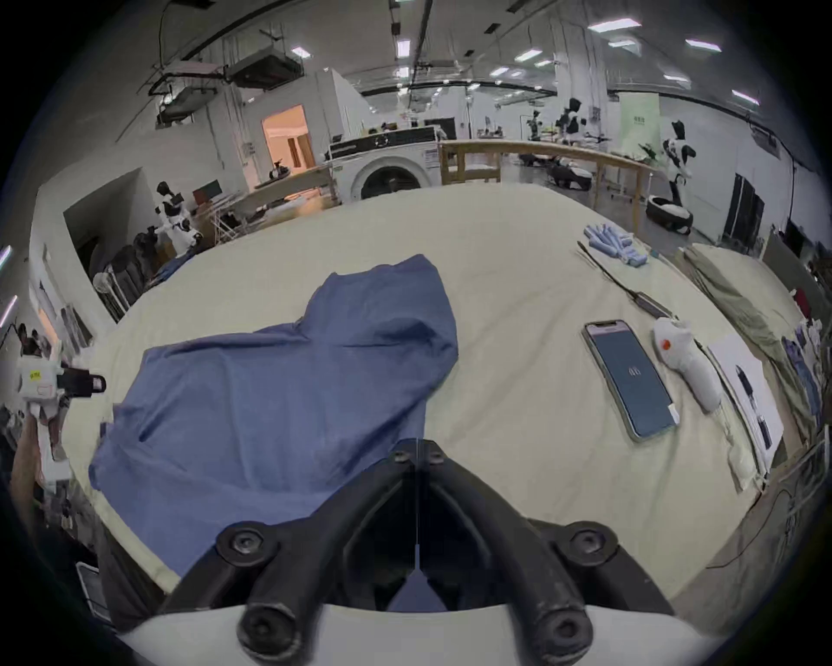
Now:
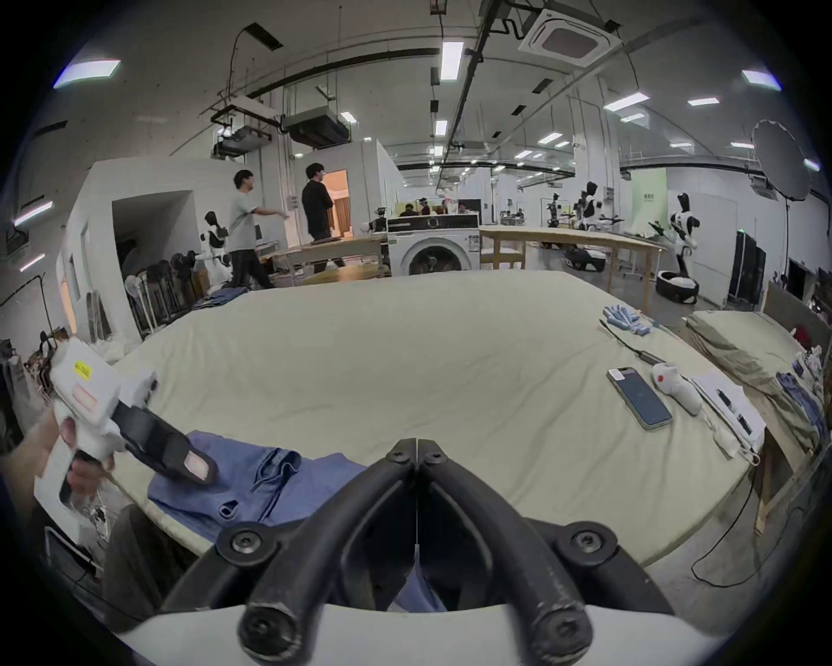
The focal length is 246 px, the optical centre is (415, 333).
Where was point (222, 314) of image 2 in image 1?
[168, 289]
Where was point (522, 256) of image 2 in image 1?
[496, 172]
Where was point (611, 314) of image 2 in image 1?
[595, 235]
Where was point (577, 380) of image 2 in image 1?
[534, 340]
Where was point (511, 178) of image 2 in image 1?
[487, 96]
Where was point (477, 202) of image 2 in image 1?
[450, 121]
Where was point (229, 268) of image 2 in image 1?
[190, 232]
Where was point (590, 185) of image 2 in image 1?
[573, 101]
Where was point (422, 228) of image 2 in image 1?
[370, 149]
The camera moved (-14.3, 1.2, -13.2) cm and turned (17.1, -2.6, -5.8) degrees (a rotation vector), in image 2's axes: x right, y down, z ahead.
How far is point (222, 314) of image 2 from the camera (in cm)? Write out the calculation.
Match in image 1: (168, 289)
Lens distortion: too large to triangulate
Depth ≈ 84.2 cm
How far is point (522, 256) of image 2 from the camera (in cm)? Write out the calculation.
Match in image 1: (496, 172)
Lens distortion: too large to triangulate
Depth ≈ 232.0 cm
